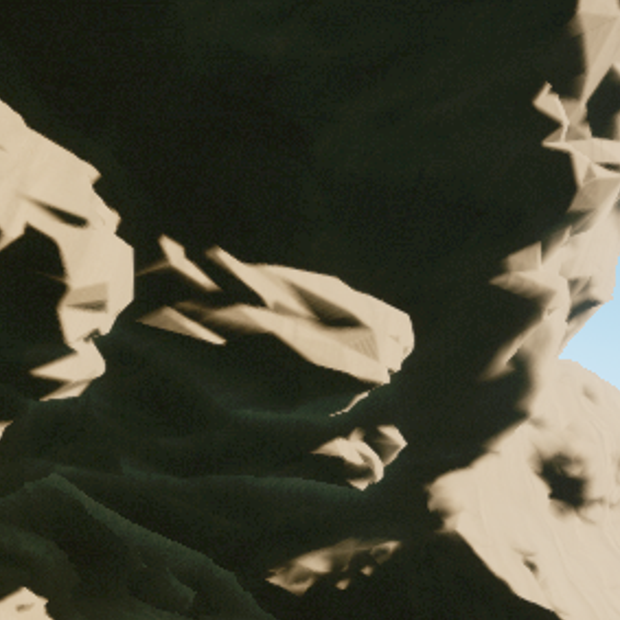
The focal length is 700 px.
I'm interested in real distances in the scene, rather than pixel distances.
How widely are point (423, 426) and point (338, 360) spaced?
856 centimetres

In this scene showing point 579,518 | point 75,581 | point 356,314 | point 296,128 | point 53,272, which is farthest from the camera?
point 579,518

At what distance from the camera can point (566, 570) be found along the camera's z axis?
2194 centimetres

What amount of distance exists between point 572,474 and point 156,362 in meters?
16.8

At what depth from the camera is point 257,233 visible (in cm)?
1739

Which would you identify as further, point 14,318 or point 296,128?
point 296,128

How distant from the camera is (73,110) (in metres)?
15.1

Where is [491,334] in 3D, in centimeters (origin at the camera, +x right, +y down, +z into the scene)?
(534, 69, 2101)

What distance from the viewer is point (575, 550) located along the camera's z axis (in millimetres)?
23773

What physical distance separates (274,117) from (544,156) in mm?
7482

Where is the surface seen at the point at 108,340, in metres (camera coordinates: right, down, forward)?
(-4.73, 0.70, 16.22)

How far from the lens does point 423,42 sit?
17.3 m

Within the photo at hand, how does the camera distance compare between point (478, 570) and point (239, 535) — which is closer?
point (478, 570)

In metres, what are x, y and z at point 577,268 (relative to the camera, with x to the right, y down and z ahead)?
(13.52, -2.17, 36.14)

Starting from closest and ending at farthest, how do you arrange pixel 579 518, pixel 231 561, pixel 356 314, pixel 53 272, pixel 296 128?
pixel 53 272, pixel 356 314, pixel 296 128, pixel 231 561, pixel 579 518

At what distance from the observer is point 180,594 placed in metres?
45.0

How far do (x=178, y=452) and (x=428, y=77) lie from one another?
12172 millimetres

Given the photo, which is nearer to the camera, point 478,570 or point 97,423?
point 97,423

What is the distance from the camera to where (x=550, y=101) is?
1875 centimetres

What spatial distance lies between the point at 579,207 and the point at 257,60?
10.0m

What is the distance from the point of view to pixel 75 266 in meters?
11.6

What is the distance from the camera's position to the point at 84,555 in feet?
73.0

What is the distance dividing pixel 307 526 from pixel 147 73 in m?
15.2
